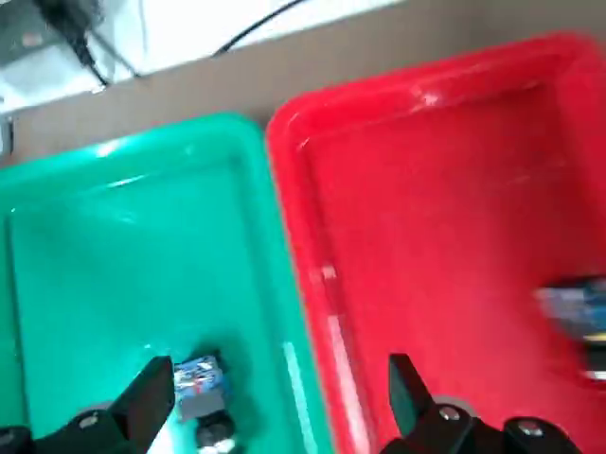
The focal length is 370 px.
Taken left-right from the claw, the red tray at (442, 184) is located 0.12 metres right.
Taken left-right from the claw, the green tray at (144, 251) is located 0.12 metres left.
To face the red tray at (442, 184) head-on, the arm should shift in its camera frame up.
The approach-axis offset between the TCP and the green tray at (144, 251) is 0.15 metres.
